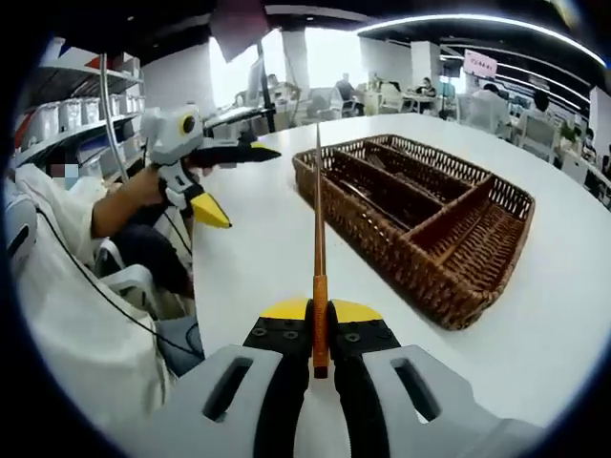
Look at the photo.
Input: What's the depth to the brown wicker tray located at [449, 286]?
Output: 4.6 inches
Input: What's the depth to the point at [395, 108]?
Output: 121.8 inches
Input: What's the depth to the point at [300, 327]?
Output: 3.0 inches
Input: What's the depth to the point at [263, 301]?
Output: 7.0 inches
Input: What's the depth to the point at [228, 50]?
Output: 28.8 inches
